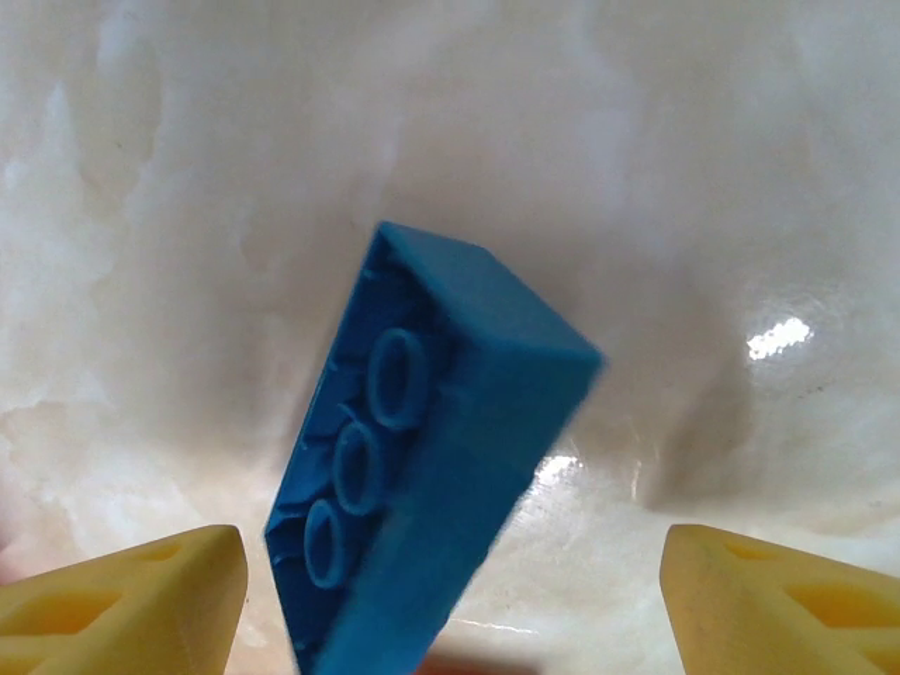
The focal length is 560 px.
What translation of the gripper, in its own frame, lands the fingertips on the blue lego, in centimetres? Answer: Relative to the jaws and in their own frame, the blue lego is 0.4 centimetres left, 3.2 centimetres up and 1.7 centimetres back.
